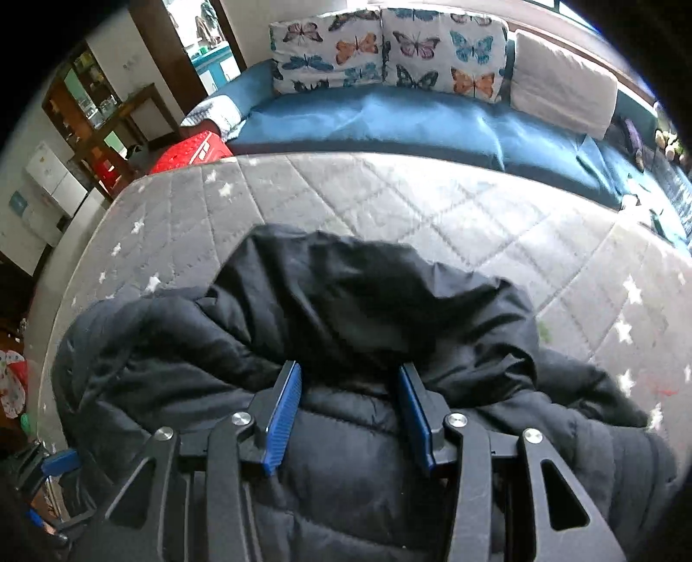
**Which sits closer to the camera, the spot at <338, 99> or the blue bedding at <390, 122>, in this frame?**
the blue bedding at <390, 122>

